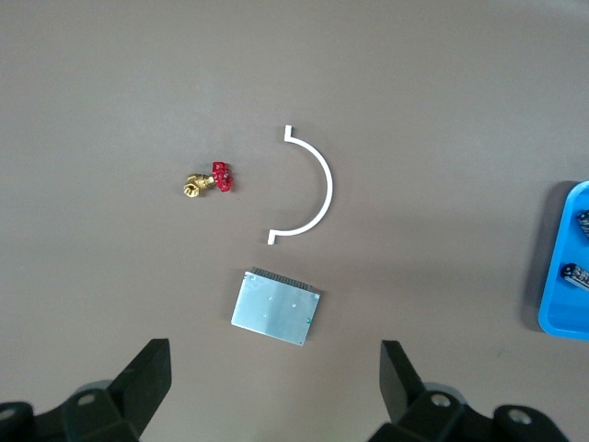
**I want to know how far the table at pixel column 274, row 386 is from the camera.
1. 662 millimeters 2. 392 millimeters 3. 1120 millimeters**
1.

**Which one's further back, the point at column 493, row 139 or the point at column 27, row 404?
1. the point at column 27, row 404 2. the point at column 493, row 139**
2.

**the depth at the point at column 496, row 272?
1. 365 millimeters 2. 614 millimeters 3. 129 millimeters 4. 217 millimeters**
2.

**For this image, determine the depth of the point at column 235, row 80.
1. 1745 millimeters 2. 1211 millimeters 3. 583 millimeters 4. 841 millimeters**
3.

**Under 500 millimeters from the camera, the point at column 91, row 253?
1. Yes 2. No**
2.

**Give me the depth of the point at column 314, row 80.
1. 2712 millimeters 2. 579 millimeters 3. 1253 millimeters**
2.

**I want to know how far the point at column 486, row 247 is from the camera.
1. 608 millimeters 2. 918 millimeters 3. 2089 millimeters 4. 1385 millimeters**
1.

